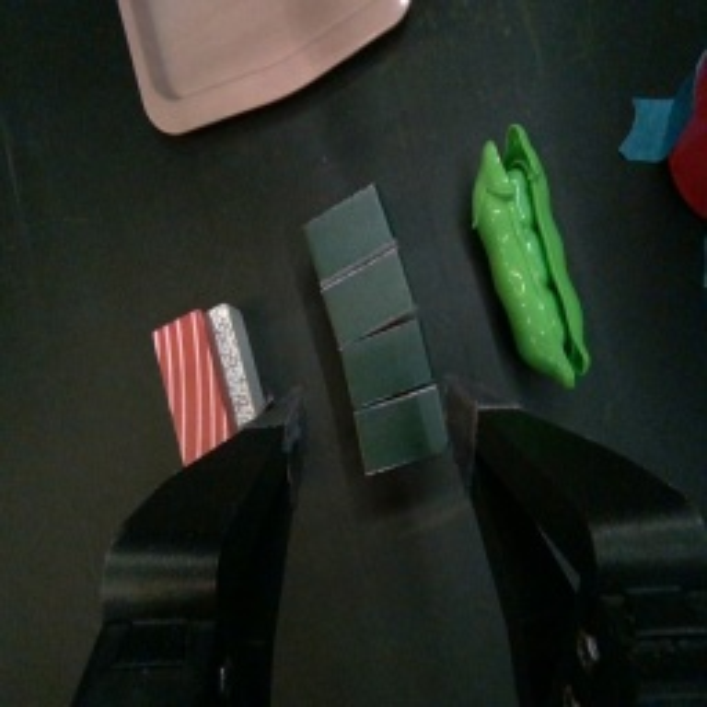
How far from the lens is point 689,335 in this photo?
208mm

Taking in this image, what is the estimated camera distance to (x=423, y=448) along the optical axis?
17.9 cm

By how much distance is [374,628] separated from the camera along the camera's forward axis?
8.14 inches

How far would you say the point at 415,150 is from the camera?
22.4 cm

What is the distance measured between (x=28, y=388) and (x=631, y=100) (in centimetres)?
33.4

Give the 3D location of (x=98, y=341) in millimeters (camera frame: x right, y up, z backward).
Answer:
(-137, 4, -229)

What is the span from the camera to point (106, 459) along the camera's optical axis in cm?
22.3

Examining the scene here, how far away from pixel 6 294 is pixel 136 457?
4.02 inches

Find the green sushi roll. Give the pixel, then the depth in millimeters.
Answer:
(368, 338), 183 millimeters

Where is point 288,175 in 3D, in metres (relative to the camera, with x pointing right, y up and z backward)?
(-0.035, 0.069, -0.228)

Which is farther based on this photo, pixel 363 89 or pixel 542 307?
pixel 363 89

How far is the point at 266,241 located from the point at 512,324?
126 mm

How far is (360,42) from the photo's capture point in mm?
223

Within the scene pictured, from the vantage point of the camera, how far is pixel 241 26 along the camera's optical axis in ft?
0.772

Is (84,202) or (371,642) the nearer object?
(371,642)

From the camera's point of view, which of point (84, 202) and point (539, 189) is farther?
point (84, 202)

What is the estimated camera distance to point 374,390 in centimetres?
18.1

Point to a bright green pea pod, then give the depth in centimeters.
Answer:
[534,255], 19.4 centimeters

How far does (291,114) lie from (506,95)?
0.113m
